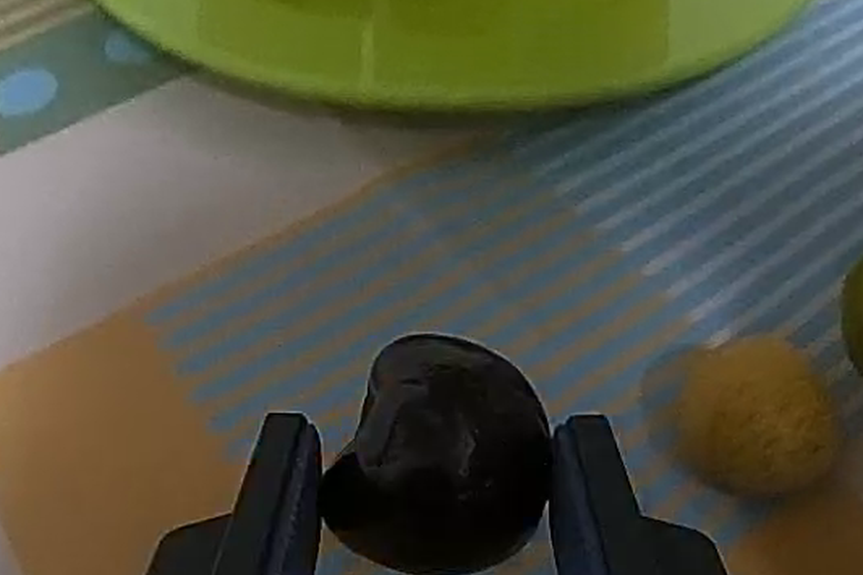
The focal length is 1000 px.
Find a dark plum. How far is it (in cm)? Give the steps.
Location: (439, 470)
Edge pixels: (399, 571), (495, 354)
Apparent size = sqrt((495 - 399)^2 + (571 - 354)^2) = 237 px
Actual size ≈ 2.9 cm
Depth = focal length * actual size / apparent size = 1000 * 2.9 / 237 = 12.2 cm
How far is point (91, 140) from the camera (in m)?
0.216
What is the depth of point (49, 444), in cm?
16.4
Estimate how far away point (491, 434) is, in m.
0.115
